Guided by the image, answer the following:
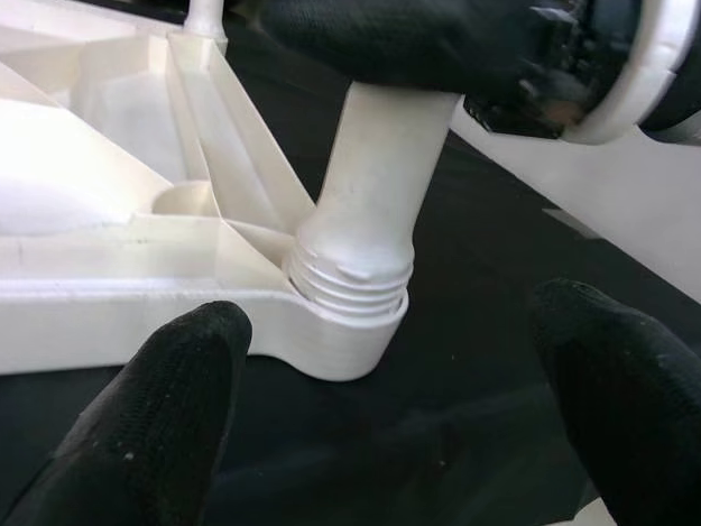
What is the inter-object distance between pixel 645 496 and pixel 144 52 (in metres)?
0.443

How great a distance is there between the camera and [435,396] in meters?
0.222

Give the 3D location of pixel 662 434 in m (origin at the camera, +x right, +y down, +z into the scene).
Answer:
(0.043, 0.023, 0.062)

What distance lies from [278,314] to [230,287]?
0.025m

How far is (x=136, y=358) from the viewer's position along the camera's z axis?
0.236ft

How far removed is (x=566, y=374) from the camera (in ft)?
0.269

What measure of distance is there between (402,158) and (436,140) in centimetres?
1.3

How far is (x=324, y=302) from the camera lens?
0.180m

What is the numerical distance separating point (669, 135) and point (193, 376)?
0.175 meters

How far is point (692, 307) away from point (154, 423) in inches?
19.69

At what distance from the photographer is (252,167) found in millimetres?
262

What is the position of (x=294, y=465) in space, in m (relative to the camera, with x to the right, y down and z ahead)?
(-0.021, 0.077, 0.173)

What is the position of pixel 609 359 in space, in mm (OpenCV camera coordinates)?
(41, 15, 72)

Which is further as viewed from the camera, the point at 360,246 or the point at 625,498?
the point at 360,246

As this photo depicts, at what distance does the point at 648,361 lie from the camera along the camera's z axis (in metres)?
0.066

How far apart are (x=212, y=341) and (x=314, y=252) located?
96 mm

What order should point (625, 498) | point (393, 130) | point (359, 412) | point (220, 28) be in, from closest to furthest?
point (625, 498), point (393, 130), point (359, 412), point (220, 28)

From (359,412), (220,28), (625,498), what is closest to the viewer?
(625,498)

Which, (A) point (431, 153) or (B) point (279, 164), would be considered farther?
(B) point (279, 164)

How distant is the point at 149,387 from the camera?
6.4 cm

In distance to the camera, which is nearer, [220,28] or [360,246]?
[360,246]

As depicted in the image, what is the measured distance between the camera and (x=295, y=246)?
18.2 centimetres

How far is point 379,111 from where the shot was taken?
0.451ft
